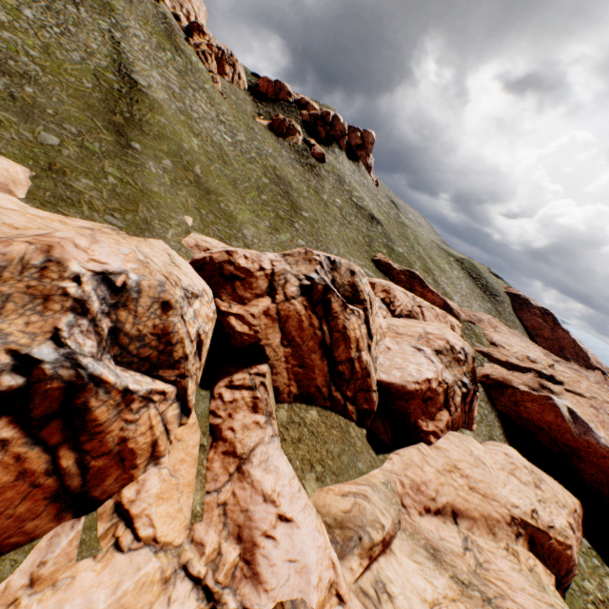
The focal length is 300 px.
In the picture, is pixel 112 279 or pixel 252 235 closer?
pixel 112 279

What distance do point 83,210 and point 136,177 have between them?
251 inches

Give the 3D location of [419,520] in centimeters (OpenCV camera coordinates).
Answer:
(731, 1374, 1941)

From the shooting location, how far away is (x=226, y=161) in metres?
37.4

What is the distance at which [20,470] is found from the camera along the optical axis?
9.25 meters

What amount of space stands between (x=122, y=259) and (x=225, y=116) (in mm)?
42035

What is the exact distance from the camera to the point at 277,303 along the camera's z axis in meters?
20.3

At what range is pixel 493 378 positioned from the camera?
3991 cm

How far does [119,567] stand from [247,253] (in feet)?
54.6

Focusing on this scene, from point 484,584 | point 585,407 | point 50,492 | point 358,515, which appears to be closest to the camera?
point 50,492

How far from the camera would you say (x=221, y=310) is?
19141 millimetres

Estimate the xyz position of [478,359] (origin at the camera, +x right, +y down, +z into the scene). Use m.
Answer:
(25.57, 8.06, 44.84)

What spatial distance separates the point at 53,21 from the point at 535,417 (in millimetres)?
65977

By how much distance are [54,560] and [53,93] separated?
31.4m

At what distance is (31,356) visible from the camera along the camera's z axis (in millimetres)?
9266

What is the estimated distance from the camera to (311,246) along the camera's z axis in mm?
36812

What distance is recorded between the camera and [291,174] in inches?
1901

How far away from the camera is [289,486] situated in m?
15.3

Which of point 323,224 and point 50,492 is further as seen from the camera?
point 323,224

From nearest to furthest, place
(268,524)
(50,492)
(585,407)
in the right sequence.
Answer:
(50,492) → (268,524) → (585,407)

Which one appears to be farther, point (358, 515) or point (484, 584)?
point (484, 584)

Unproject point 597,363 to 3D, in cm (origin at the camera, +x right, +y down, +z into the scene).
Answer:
(7063, 1413, 7350)

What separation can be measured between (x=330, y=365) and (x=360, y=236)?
33.5m
